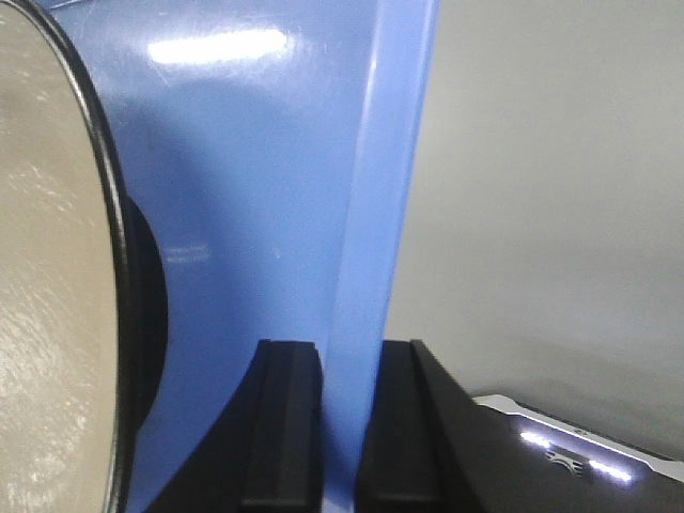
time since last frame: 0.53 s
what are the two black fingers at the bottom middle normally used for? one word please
gripping

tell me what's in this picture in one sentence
a close-up of a smooth blue surface with a raised edge, with black gripper fingers at the bottom, a rounded beige thing with a black rim on the left, and a plain grey surface on the right.

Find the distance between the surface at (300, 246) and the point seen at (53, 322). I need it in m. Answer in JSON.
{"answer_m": 0.097}

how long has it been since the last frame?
it's been 0.53 s since the last frame.

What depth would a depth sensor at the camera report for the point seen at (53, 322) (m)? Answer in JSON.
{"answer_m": 0.182}

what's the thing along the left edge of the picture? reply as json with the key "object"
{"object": "rounded beige thing with a black rim"}

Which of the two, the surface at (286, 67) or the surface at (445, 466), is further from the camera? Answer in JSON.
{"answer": "surface at (286, 67)"}

